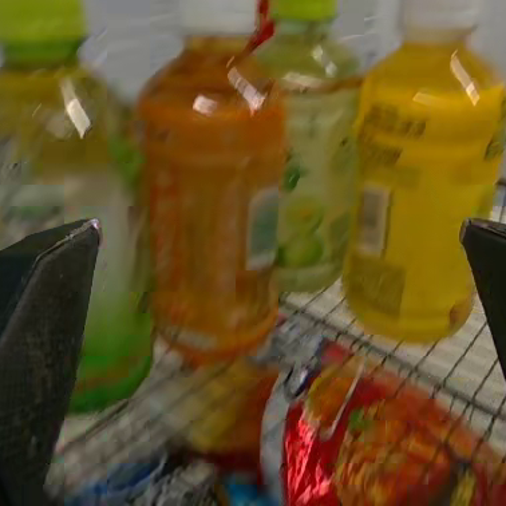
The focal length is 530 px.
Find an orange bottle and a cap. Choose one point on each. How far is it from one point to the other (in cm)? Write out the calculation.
Orange bottle: at (210, 110), depth ≈ 19.2 cm
Cap: at (218, 7), depth ≈ 20.2 cm
Difference in the image plane ≈ 4.1 cm
Depth difference = 20.2 - 19.2 = 1.0 cm
Distance = √(difference in the image plane² + depth difference²) = √(4.1² + 1.0²) = 4.2 cm
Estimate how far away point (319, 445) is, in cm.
24.5
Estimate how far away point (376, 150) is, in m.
0.230
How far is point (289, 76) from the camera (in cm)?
23.4
